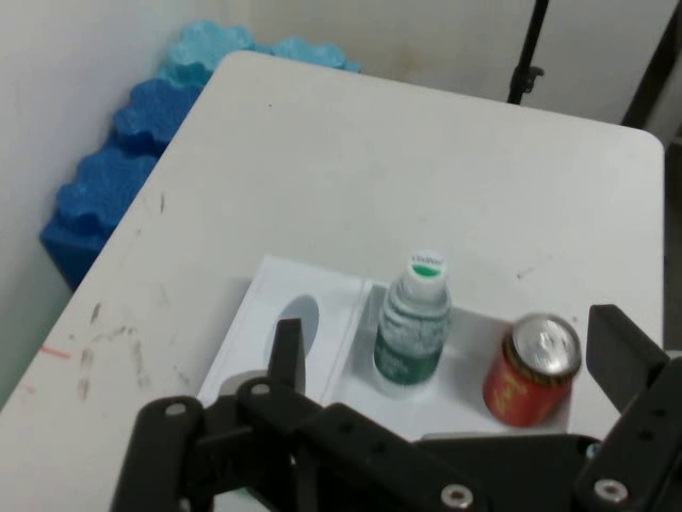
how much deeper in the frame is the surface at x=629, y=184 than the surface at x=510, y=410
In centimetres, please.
Close to 21.6 centimetres.
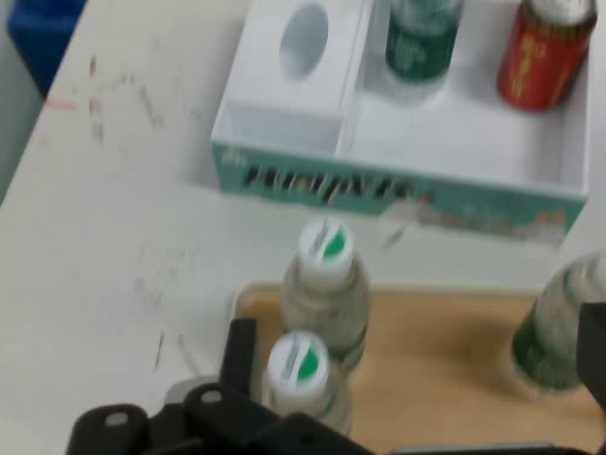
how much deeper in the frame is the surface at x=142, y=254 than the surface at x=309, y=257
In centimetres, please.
Close to 21.9 centimetres.
